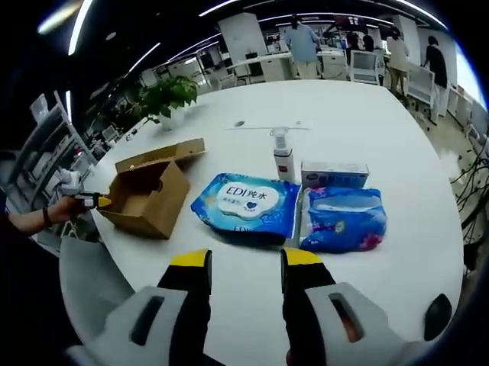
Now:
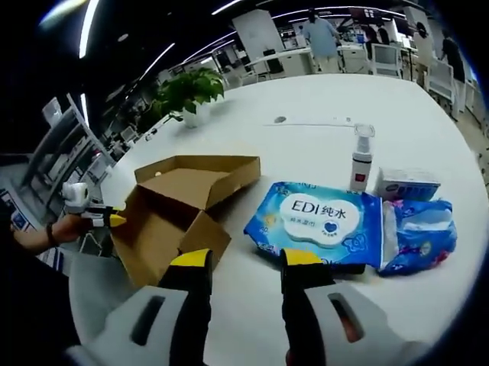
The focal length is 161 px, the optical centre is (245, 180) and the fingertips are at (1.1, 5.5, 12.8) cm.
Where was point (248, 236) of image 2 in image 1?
[193, 211]
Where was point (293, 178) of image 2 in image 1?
[233, 170]
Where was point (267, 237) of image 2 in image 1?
[207, 212]
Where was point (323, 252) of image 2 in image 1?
[244, 222]
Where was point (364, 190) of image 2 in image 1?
[288, 179]
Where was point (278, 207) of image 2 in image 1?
[217, 192]
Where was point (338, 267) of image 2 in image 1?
[255, 235]
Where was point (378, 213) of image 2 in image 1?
[295, 196]
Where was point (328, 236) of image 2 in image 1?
[248, 211]
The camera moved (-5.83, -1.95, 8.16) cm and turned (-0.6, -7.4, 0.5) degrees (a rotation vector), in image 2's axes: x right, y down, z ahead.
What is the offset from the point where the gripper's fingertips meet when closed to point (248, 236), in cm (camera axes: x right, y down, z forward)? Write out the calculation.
Match in image 1: (193, 211)
Lens distortion: too large to triangulate
Depth by eye ≈ 25.3 cm
Right of the camera ≈ 0.6 cm
Down from the camera ≈ 9.3 cm
From the fingertips = (right, down, depth) − fingertips = (0.6, 9.3, 25.3) − (1.1, 5.5, 12.8) = (-0.5, 3.8, 12.5) cm
Would closing now pinch that exact spot? no
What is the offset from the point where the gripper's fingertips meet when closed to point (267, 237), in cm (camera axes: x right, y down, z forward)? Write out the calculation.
Match in image 1: (207, 212)
Lens distortion: too large to triangulate
Depth by eye ≈ 19.6 cm
Right of the camera ≈ 2.9 cm
Down from the camera ≈ 7.3 cm
From the fingertips = (right, down, depth) − fingertips = (2.9, 7.3, 19.6) − (1.1, 5.5, 12.8) = (1.8, 1.8, 6.8) cm
Would closing now pinch that exact spot? no
